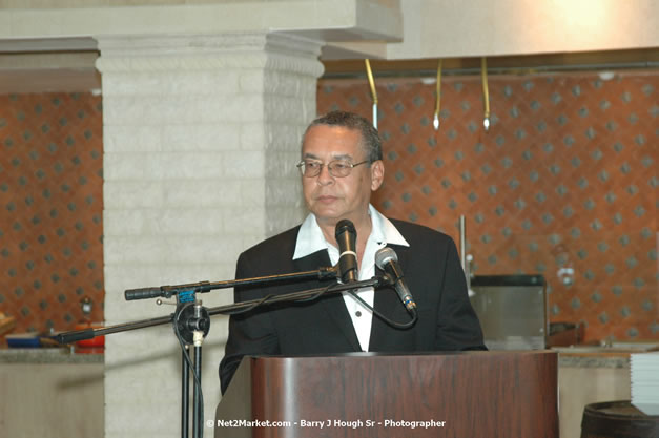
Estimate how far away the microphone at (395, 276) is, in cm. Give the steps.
Edge pixels: (385, 246), (410, 312)
Actual size across the line of sight ≈ 13.9 cm
Size in the image = √((410 - 385)² + (312 - 246)²) = 71 px
Focal length ≈ 1860 px
Depth = focal length · actual size / size in the image = 1860 · 13.9 / 71 = 364.1 cm
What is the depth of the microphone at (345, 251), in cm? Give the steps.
Edge pixels: (345, 219), (348, 283)
Actual size across the line of sight ≈ 12.8 cm
Size in the image = √((348 - 345)² + (283 - 219)²) = 64 px
Depth = focal length · actual size / size in the image = 1860 · 12.8 / 64 = 372.0 cm
